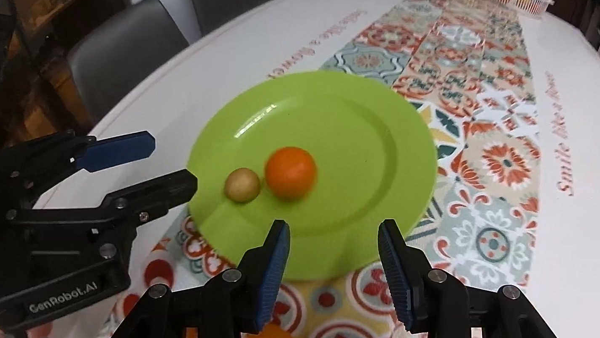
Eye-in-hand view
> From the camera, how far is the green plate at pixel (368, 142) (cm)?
About 23.5 cm from the camera.
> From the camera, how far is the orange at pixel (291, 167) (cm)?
About 18.9 cm from the camera.
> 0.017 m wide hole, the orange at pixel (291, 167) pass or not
No
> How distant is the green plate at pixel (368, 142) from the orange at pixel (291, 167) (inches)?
3.2 in or so.
